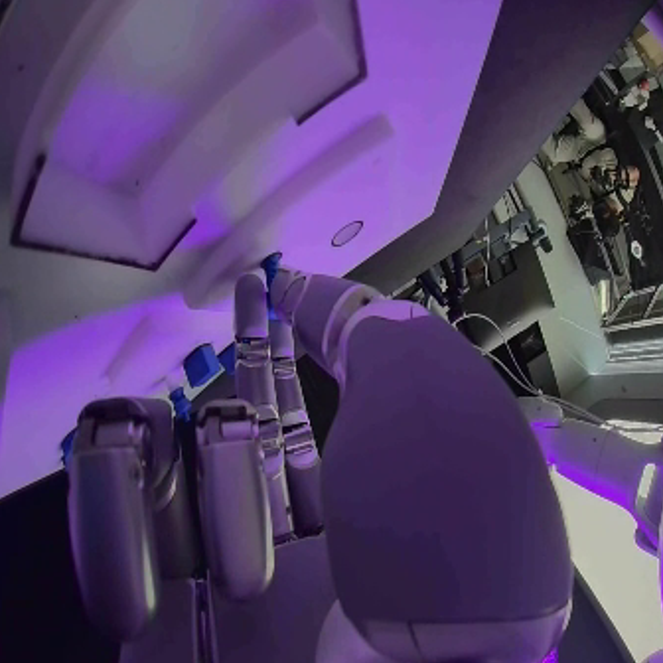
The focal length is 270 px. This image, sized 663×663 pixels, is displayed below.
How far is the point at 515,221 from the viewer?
1.162m

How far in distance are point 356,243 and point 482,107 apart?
11.3 cm

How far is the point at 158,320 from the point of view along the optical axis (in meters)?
0.117

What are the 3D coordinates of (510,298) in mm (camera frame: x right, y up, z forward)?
(985, 173, 1280)

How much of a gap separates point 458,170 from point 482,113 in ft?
0.229

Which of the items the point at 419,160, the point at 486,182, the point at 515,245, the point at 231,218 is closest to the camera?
the point at 231,218

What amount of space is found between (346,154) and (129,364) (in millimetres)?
136

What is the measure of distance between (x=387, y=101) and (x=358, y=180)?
0.113 feet

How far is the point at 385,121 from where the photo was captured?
3.80 inches

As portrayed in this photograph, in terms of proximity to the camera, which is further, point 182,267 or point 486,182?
point 486,182

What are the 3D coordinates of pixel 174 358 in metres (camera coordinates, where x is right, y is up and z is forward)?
(-0.102, -0.011, 0.156)

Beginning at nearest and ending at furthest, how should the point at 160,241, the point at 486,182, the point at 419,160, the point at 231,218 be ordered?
the point at 160,241 → the point at 231,218 → the point at 419,160 → the point at 486,182

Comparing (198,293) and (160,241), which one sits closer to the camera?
(160,241)

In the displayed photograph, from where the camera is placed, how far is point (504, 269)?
130.8cm

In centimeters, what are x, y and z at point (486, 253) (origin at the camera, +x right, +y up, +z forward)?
(83.9, 36.5, 129.9)

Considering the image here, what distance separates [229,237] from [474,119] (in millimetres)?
153

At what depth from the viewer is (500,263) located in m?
1.314

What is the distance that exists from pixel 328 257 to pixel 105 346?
14.0 centimetres

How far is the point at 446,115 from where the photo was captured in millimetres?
111

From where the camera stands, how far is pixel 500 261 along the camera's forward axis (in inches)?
51.46

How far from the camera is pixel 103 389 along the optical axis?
0.429ft

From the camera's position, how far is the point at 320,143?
9.0 cm

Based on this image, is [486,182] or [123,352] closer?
[123,352]
